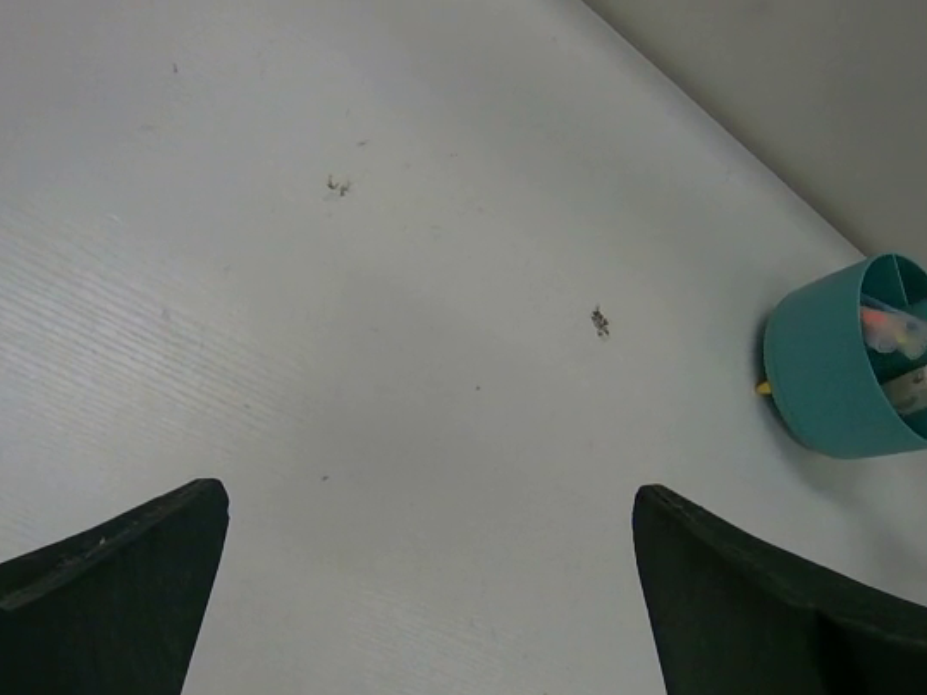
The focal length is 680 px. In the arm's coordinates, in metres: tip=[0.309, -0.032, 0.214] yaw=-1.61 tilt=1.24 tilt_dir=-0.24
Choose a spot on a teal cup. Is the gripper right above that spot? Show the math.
Teal cup: at (826, 377)
Going straight down, the gripper lands at: (224, 561)
Offset right in the image ≈ 0.390 m
Offset up in the image ≈ 0.144 m
Image right, in the arm's axes = (cos(yaw), sin(yaw)) = (cos(-1.61), sin(-1.61)) = (-0.039, -0.999)
Image up, in the arm's axes = (-sin(yaw), cos(yaw)) = (0.999, -0.039)
Move = offset right × image right + offset up × image up = 0.390 × (-0.039, -0.999) + 0.144 × (0.999, -0.039) = (0.129, -0.395) m
Target = tip + move = (0.309, -0.032) + (0.129, -0.395) = (0.438, -0.427) m
Distance to move = √(0.129² + (-0.395)²) = 0.416 m
Lined up (within 0.02 m)? 0.416 ≥ 0.02, so no
